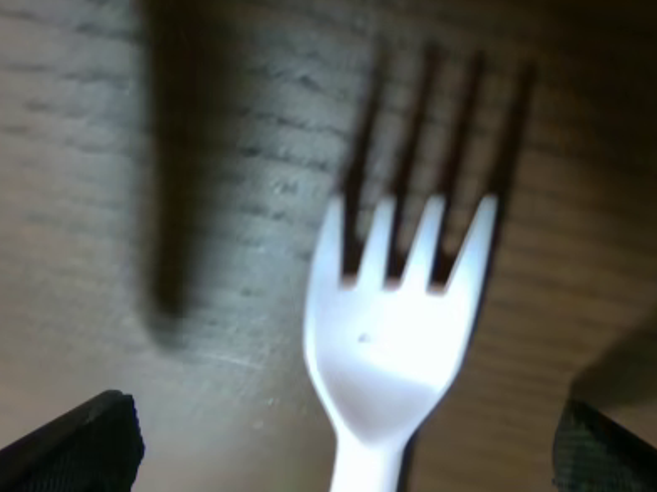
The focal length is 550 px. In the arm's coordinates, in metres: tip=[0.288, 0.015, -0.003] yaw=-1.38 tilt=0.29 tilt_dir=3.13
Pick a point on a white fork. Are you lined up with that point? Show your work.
White fork: at (386, 333)
Where the gripper would land: (339, 417)
Offset right in the image ≈ 0.007 m
Offset up in the image ≈ 0.019 m
Image right, in the arm's axes = (cos(yaw), sin(yaw)) = (cos(-1.38), sin(-1.38)) = (0.190, -0.982)
Image up, in the arm's axes = (-sin(yaw), cos(yaw)) = (0.982, 0.190)
Move = offset right · image right + offset up · image up = 0.007 · (0.190, -0.982) + 0.019 · (0.982, 0.190) = (0.020, -0.003) m
Target = tip + move = (0.288, 0.015) + (0.020, -0.003) = (0.308, 0.012) m
Length of the move = √(0.020² + (-0.003)²) = 0.02022 m
Lined up (within 0.02 m)? 0.02022 ≥ 0.02, so no
